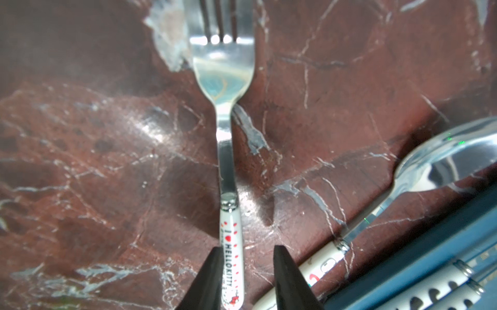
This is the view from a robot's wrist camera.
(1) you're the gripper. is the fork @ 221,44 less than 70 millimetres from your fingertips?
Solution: nope
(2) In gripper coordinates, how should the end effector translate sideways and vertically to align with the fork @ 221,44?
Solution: left 10 millimetres, up 93 millimetres
